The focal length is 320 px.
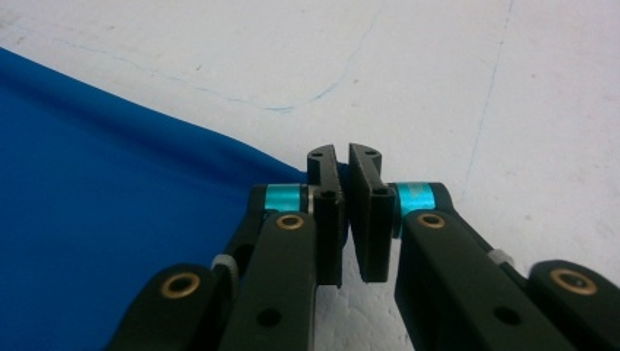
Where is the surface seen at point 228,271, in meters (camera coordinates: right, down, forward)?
(-0.016, 0.019, 0.063)

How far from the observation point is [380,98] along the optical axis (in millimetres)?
158

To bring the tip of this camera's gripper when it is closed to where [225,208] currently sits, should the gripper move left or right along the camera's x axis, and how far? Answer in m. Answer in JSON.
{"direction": "left", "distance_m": 0.039}

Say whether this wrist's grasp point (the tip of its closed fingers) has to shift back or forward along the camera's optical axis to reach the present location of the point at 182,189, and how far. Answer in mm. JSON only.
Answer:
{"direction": "forward", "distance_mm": 21}

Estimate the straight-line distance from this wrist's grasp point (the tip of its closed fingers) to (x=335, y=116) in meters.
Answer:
0.054

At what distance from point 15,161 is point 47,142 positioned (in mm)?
15

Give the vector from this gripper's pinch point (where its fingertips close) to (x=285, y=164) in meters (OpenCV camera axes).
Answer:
(-0.018, -0.011, 0.013)

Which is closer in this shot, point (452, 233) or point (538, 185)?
point (452, 233)

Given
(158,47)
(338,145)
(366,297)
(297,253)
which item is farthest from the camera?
(158,47)

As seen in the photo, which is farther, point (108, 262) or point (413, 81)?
point (413, 81)

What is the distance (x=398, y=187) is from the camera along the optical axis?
88 mm

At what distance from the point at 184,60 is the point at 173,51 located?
1.2 centimetres

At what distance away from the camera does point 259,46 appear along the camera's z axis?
183 millimetres

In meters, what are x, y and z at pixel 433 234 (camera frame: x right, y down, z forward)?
(0.027, 0.013, 0.068)

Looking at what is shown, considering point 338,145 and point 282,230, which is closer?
point 282,230

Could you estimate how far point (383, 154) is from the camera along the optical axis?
0.141 metres

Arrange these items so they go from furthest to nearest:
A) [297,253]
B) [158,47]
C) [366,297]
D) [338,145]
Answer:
[158,47]
[338,145]
[366,297]
[297,253]

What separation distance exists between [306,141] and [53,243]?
0.109 metres

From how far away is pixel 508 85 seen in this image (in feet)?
0.521

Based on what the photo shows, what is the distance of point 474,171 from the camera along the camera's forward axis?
0.134 m

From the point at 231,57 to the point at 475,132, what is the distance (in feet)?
0.437

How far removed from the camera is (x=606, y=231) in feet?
0.387

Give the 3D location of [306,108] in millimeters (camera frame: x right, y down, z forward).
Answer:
(-2, -33, 157)

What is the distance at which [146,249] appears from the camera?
11.9cm

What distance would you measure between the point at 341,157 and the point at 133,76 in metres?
0.126

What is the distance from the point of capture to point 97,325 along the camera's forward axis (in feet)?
0.342

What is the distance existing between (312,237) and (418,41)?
15.5cm
